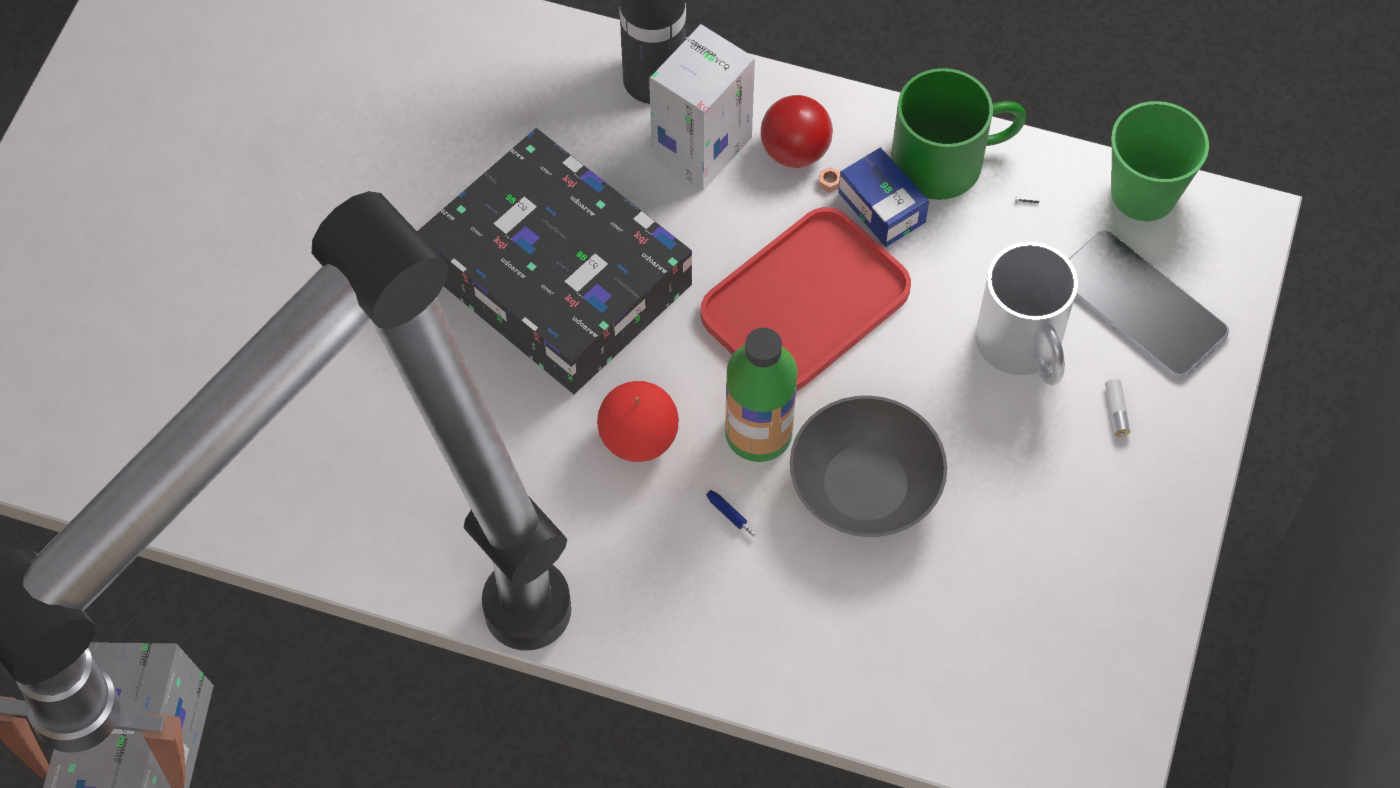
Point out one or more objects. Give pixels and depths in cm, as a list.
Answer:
- box (557,259): 203.5 cm

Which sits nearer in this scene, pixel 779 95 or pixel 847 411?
pixel 847 411

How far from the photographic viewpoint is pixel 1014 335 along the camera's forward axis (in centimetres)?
199.4

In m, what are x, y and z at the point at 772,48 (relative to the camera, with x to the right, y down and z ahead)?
(0.096, -0.458, 3.075)

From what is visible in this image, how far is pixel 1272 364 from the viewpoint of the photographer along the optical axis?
285.3cm

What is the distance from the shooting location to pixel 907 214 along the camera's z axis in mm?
2087

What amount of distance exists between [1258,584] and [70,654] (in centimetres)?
167.4

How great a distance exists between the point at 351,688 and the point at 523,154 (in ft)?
2.708

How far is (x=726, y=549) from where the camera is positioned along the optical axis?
1.972 metres

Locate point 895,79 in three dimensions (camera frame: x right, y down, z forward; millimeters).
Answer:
(257, -413, 3052)

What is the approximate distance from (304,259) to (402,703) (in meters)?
0.717

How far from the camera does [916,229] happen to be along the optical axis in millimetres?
2123

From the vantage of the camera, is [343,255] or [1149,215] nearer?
[343,255]

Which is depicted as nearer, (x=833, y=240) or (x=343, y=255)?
(x=343, y=255)

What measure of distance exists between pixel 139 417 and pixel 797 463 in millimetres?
577

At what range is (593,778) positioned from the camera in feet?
8.539

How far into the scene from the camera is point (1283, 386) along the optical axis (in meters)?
2.839

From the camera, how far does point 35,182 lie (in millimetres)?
2144
